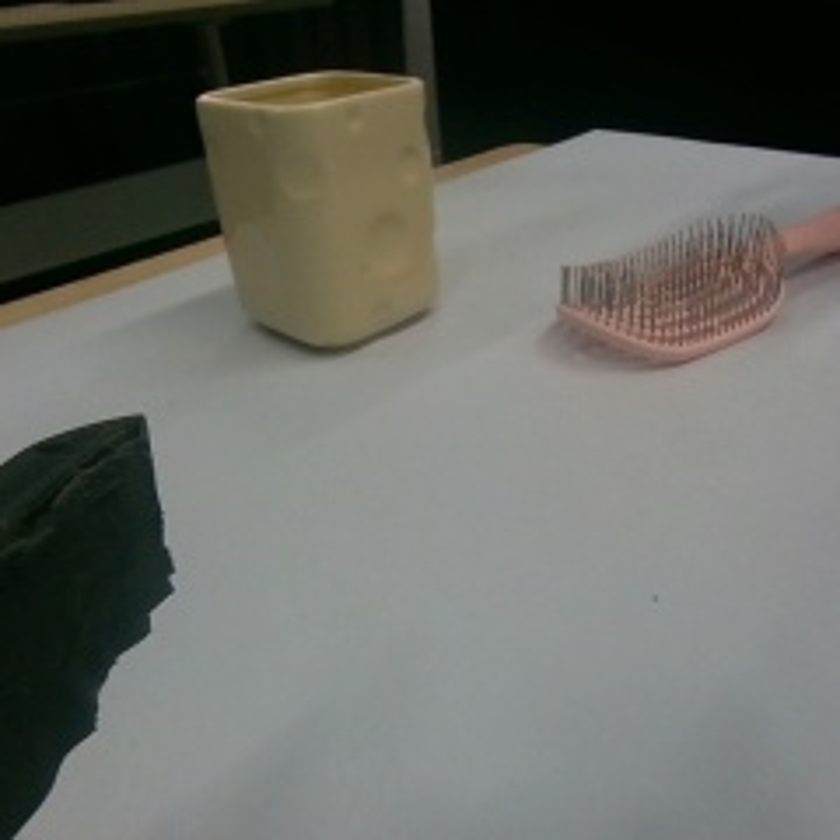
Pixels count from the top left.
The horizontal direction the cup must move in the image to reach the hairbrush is right.
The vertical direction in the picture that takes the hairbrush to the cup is up.
